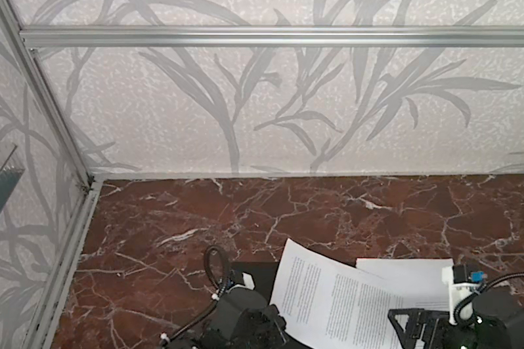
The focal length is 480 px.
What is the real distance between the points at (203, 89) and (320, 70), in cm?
26.3
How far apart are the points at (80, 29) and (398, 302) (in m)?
0.844
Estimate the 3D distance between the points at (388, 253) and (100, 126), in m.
0.744
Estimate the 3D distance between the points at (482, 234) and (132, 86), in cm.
86.4
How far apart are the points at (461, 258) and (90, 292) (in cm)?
81.3
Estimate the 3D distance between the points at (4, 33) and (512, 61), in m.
1.033
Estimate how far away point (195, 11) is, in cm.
94.4
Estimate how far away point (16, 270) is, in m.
0.994
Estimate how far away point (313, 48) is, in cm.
101.0
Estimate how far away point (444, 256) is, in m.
1.093
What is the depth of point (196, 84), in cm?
107.0
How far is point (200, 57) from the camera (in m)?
1.025
